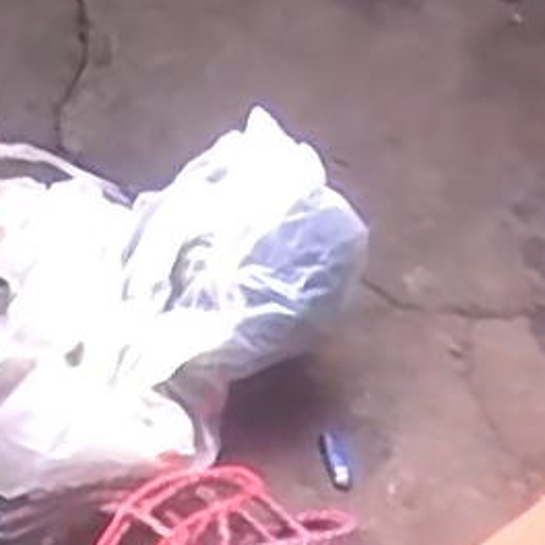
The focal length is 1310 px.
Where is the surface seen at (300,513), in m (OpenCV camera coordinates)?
(0.015, 0.126, 0.677)

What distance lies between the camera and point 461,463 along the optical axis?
0.707 metres

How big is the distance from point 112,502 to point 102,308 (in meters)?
0.114

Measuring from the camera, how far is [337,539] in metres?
0.652

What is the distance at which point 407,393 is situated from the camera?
2.429 feet

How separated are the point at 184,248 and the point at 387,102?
0.243 metres

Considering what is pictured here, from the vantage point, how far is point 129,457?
653 mm

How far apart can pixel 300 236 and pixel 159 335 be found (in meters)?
0.095

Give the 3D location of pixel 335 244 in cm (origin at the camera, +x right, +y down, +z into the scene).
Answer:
(3.3, -1.4, 68.7)

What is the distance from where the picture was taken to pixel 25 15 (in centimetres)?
101.4

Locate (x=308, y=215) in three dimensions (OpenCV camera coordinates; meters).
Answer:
(0.019, -0.029, 0.684)

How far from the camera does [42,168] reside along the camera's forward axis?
0.795 meters

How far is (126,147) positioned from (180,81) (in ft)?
0.235

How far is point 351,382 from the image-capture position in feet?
2.443

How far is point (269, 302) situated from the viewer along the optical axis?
0.665 meters

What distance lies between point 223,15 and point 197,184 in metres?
0.290

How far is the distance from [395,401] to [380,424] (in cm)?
1.8

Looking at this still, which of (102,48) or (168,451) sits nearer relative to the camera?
(168,451)

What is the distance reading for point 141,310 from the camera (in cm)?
71.7
